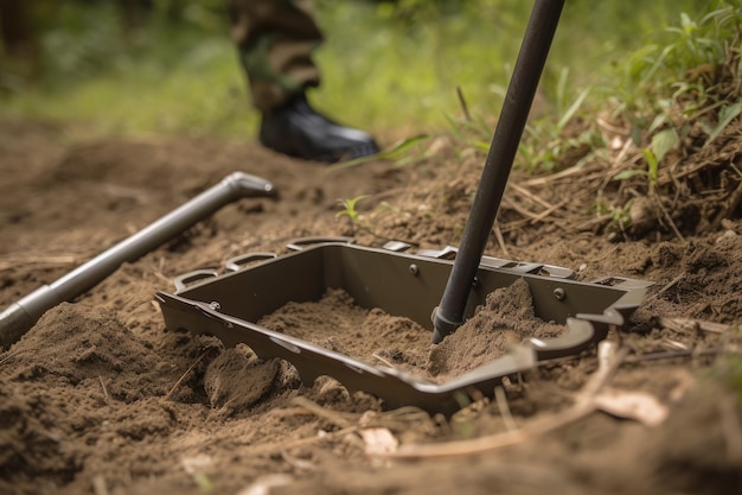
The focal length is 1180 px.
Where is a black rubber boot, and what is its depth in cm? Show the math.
Position in the image: (312, 134)
Edges: (262, 122), (378, 151)
Span in the image = √((378 - 262)² + (151 - 122)²) = 120 px
True span ≈ 22.0 cm
Depth = focal length × true span / span in the image = 1180 × 22.0 / 120 = 216.3 cm
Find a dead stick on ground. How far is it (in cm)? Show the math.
Position in the image: (533, 426)
Edges: (389, 457), (626, 353)
Span in the image = √((626 - 389)² + (457 - 353)²) = 259 px
True span ≈ 21.5 cm
Depth = focal length × true span / span in the image = 1180 × 21.5 / 259 = 98.0 cm
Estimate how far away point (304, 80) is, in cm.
223.2
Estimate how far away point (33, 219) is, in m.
2.077
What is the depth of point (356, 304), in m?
1.453
